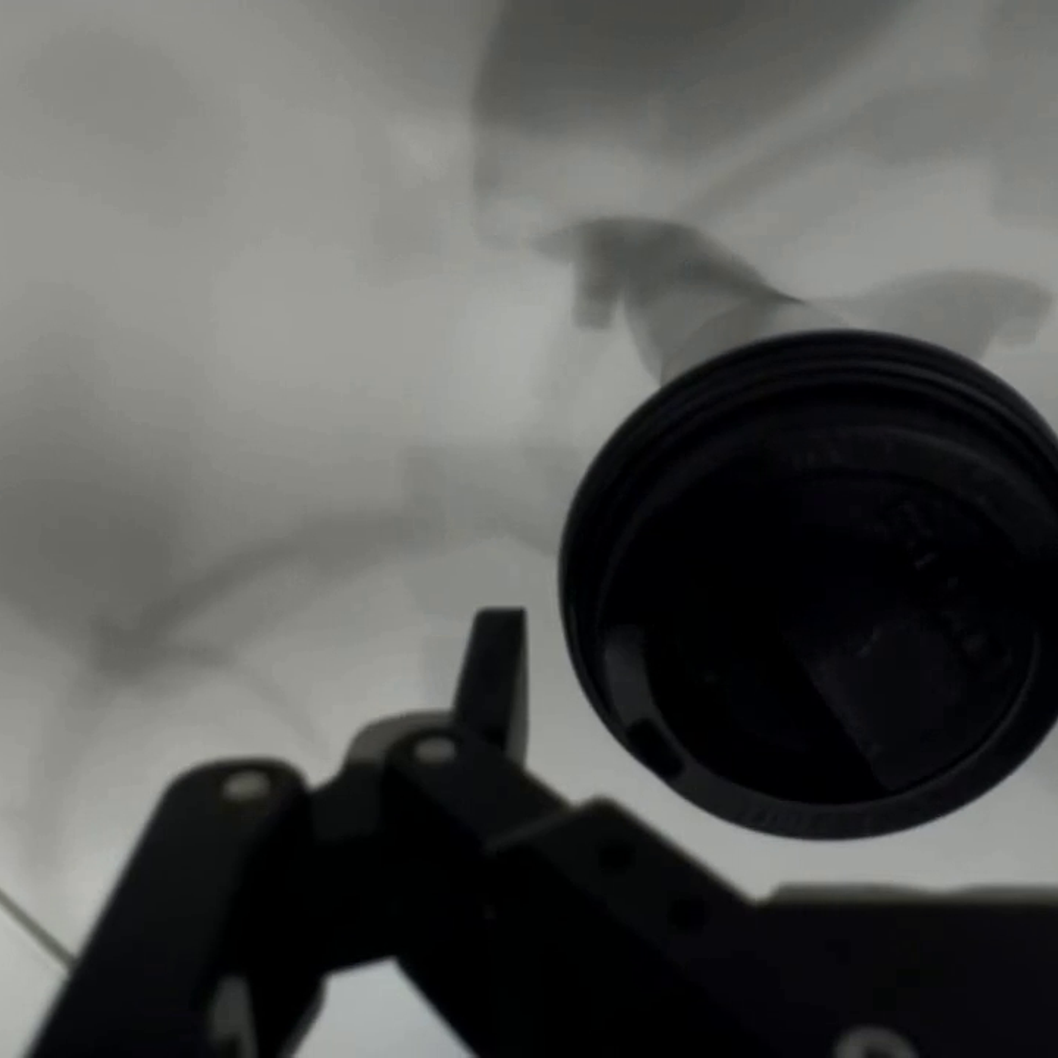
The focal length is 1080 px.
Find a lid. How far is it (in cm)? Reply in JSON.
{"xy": [826, 573], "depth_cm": 15.2}
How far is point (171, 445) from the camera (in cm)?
25.3
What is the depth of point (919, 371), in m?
0.15
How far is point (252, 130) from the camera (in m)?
0.22
